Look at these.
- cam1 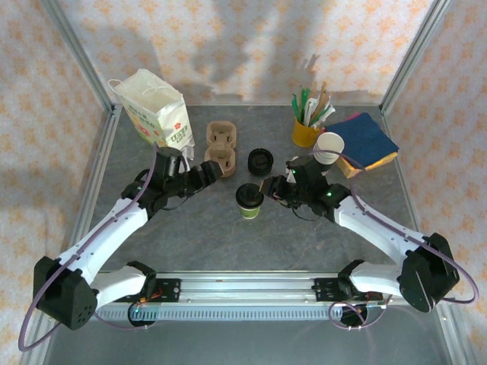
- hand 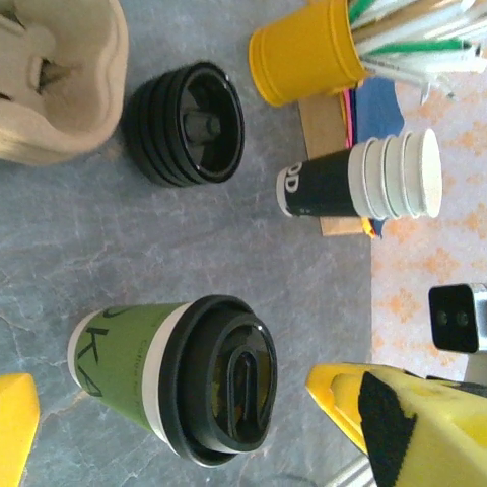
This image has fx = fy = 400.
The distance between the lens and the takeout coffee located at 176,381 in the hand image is 188 millimeters.
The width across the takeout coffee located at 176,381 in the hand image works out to 79 millimeters.
